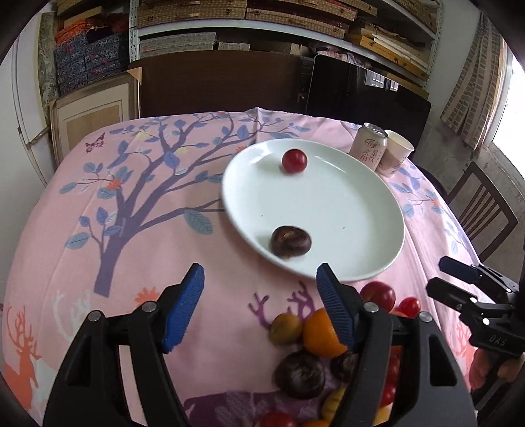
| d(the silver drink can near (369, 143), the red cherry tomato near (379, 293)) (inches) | 10.5 |
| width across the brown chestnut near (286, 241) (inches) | 1.7 |
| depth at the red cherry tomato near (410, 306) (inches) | 6.4 |
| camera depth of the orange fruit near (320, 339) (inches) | 5.1 |
